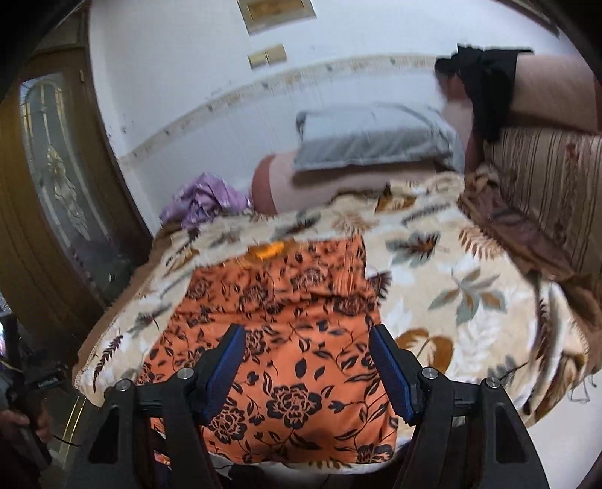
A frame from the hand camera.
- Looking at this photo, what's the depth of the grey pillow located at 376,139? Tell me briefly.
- Depth: 65.2 cm.
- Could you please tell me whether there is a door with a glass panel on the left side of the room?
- Yes, there is a brown door with a decorated glass panel on the left.
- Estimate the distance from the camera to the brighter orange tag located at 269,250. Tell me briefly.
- About 64.3 cm.
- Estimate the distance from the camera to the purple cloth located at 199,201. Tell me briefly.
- Maybe 83.5 cm.
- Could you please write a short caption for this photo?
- A gripper reaches towards a patterned garment laid out on a blanket in a home.
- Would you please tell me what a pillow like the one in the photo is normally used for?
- A pillow is normally used to support the head while resting or sleeping.
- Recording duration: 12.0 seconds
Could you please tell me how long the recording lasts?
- 12.0 seconds
